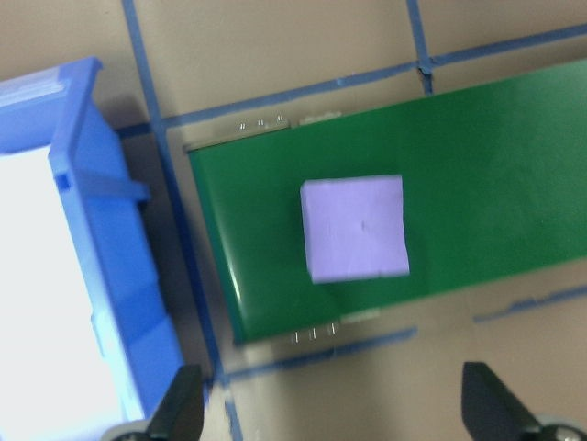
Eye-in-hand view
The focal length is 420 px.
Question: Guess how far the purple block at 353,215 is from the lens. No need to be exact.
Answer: 29 cm

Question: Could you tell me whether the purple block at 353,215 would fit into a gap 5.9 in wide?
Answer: yes

